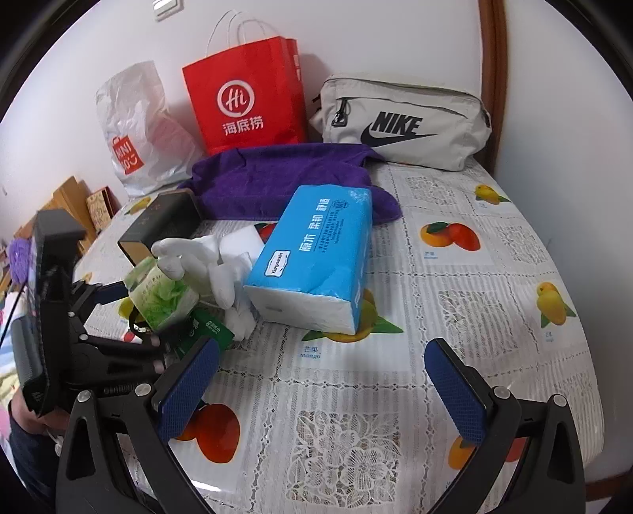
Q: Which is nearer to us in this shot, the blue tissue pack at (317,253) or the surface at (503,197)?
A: The blue tissue pack at (317,253)
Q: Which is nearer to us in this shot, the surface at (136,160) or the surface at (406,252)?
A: The surface at (406,252)
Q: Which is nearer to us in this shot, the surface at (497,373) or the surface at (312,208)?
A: The surface at (497,373)
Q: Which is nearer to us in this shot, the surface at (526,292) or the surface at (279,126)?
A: The surface at (526,292)
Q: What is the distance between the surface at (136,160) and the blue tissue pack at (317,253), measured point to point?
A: 0.510m
